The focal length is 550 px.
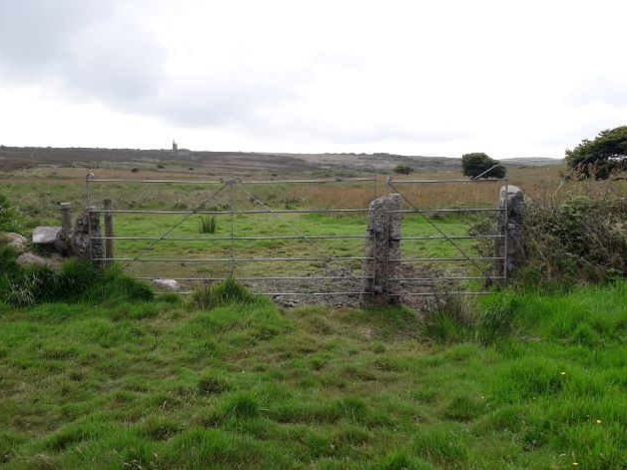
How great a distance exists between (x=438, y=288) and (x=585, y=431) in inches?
185

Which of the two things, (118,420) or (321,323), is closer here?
(118,420)

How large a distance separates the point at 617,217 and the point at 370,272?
3.92m

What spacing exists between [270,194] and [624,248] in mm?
22163

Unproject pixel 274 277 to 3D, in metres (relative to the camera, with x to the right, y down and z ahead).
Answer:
(-0.68, 0.74, 9.46)

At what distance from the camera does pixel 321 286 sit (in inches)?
388

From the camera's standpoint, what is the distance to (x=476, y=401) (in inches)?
195

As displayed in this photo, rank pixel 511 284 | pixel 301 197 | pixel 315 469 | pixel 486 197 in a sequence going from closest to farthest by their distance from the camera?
pixel 315 469, pixel 511 284, pixel 486 197, pixel 301 197

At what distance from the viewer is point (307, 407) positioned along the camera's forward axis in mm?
4855

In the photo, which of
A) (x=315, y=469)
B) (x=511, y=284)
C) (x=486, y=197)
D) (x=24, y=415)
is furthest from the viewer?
(x=486, y=197)

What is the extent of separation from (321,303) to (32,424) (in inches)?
193

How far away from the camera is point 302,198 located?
81.6ft

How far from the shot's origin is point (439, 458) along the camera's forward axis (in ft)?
13.3

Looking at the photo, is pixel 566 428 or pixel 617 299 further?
pixel 617 299

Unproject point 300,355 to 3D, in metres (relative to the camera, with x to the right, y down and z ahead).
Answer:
(-0.16, 1.39, 6.35)

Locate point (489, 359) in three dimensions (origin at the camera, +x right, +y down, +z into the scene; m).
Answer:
(1.88, 1.34, 5.99)

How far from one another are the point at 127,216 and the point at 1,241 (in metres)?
11.5

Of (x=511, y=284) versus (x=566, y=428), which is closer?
(x=566, y=428)

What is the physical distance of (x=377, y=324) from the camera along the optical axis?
305 inches

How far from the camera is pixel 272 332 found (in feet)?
22.9

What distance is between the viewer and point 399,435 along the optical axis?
14.5ft

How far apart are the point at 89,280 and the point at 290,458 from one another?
544 centimetres

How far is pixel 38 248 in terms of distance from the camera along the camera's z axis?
8.77 m
